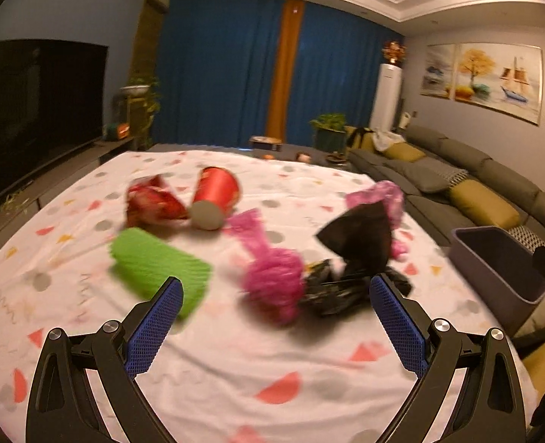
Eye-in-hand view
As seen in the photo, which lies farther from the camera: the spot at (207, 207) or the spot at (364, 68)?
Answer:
spot at (364, 68)
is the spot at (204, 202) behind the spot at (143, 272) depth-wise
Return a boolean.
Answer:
true
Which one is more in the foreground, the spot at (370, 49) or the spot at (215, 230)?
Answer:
spot at (215, 230)
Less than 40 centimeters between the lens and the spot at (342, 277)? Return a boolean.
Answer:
true
